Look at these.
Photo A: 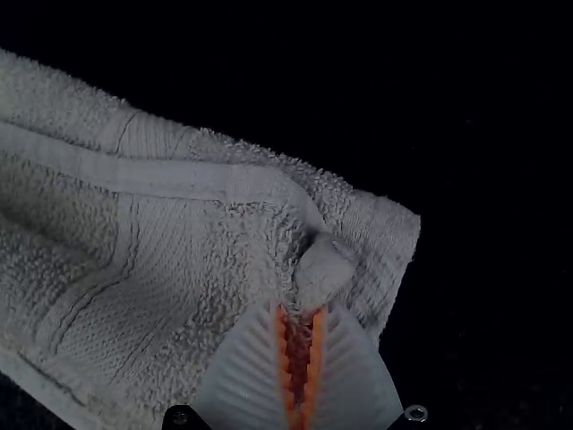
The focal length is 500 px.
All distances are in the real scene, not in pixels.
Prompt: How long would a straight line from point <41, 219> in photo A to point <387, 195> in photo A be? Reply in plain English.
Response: About 4.3 in, straight-line.

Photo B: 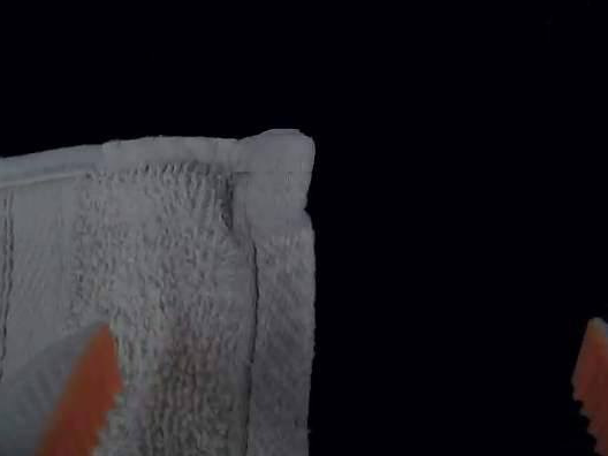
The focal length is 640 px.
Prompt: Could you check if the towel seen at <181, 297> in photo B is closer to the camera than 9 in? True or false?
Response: True

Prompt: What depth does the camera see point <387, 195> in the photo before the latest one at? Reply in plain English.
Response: About 5.8 in.

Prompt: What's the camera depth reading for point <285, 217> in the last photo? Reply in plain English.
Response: 5.2 in, roughly.

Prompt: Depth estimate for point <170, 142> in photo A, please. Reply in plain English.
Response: 5.5 in, roughly.

